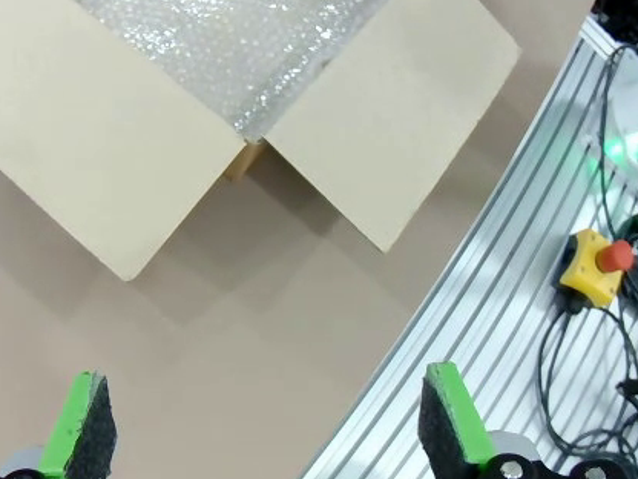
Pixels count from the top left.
The camera is separated from the spot at pixel x=563, y=83 by 800 millimetres.
The spot at pixel x=22, y=283 lies at roughly 404 millimetres from the camera.
The camera depth at the spot at pixel x=447, y=350 is 656 millimetres.
